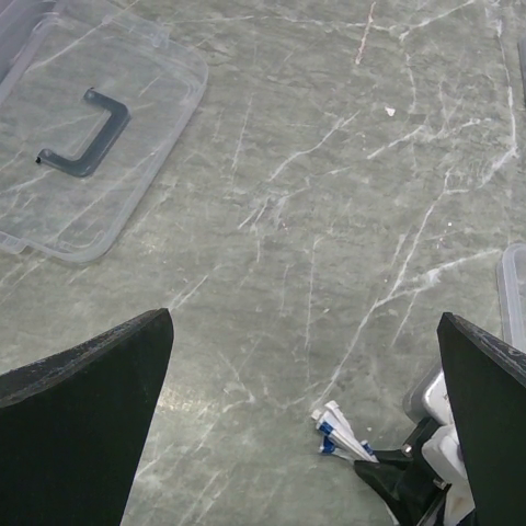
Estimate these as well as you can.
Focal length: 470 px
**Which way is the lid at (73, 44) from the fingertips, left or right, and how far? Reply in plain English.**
About 22.3 cm to the left, I think.

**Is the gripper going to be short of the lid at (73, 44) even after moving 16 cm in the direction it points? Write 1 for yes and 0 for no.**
1

